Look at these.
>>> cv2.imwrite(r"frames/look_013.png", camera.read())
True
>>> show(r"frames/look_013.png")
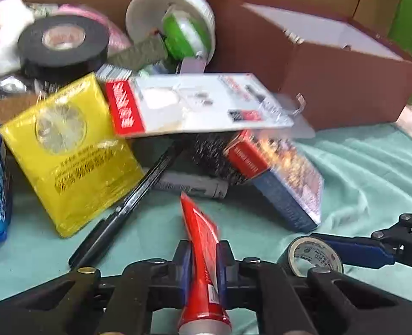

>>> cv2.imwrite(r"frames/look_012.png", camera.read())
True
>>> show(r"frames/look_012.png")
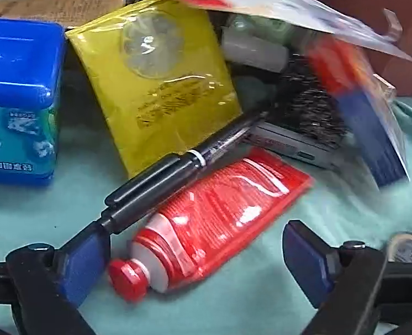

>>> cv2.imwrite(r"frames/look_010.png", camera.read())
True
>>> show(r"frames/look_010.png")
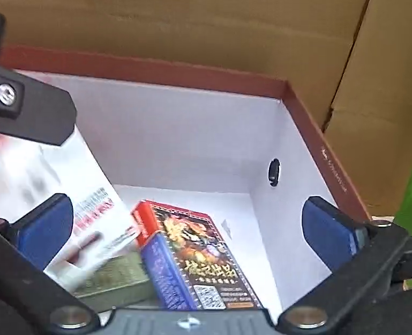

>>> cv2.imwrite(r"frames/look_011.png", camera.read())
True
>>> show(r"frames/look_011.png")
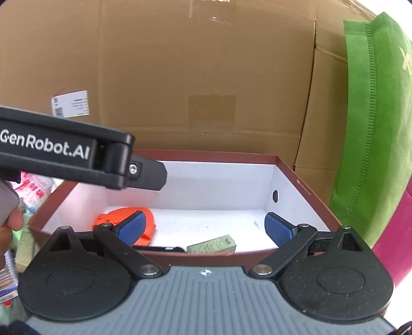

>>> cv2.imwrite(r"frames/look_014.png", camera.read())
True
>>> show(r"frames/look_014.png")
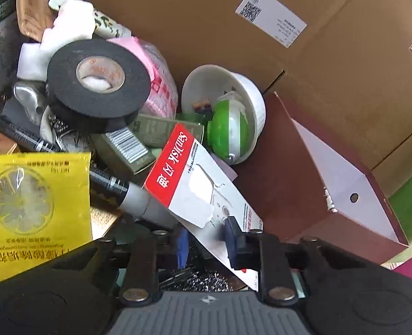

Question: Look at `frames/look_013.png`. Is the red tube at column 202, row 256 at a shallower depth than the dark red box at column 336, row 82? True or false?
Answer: true

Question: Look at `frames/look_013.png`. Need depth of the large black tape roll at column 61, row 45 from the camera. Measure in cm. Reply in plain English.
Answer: From where the picture was taken, the large black tape roll at column 61, row 45 is about 21.6 cm away.

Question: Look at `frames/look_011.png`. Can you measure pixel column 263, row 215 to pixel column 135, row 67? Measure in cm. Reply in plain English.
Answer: Measured in 3D, the distance from pixel column 263, row 215 to pixel column 135, row 67 is 31.1 cm.

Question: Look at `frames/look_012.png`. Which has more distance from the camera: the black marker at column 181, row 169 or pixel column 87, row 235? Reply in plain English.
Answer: Of pixel column 87, row 235 and the black marker at column 181, row 169, the one sitting further away is the black marker at column 181, row 169.

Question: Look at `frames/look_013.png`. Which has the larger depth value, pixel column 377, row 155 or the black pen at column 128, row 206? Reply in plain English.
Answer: Of pixel column 377, row 155 and the black pen at column 128, row 206, the one sitting further away is pixel column 377, row 155.

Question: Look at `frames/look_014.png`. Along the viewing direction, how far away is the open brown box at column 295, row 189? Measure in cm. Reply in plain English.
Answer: As far as I can tell, the open brown box at column 295, row 189 is 21.0 cm from the camera.

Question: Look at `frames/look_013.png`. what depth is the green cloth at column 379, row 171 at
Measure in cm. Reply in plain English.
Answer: Seen from the camera, the green cloth at column 379, row 171 lies at a depth of 30.9 cm.

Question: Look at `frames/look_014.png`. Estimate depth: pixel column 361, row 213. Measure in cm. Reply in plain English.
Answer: From the lens, pixel column 361, row 213 is about 39.9 cm away.

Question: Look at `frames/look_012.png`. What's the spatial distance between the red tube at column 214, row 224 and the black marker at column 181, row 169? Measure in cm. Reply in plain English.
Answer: The distance from the red tube at column 214, row 224 to the black marker at column 181, row 169 is 2.6 cm.

